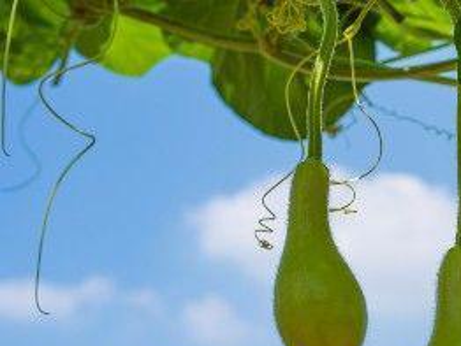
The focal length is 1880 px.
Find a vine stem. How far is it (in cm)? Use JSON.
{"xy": [294, 55], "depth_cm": 98.3}
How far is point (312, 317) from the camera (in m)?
0.687
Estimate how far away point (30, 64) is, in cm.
116.8
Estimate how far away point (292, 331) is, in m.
0.689
